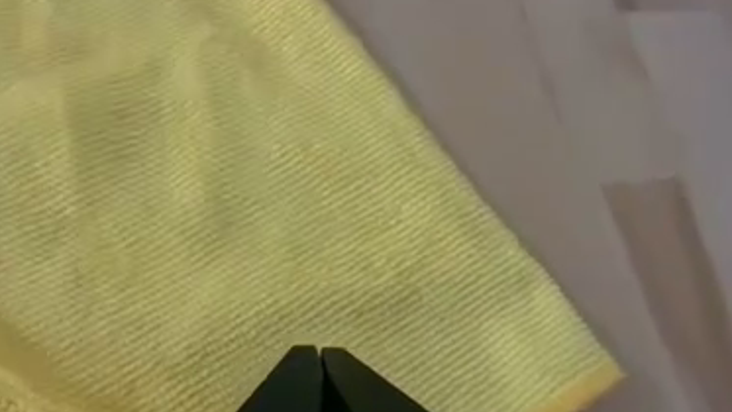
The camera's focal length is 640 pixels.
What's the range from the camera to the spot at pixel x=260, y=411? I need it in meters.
Roughly 0.075 meters
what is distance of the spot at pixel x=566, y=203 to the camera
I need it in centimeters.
Roughly 20.6 centimeters
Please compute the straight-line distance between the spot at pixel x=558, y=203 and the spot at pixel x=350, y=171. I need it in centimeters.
Roughly 6.6 centimeters
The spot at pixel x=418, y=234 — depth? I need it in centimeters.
Roughly 18.3 centimeters
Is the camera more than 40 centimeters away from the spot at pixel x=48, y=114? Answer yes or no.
No
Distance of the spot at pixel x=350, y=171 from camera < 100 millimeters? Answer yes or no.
No
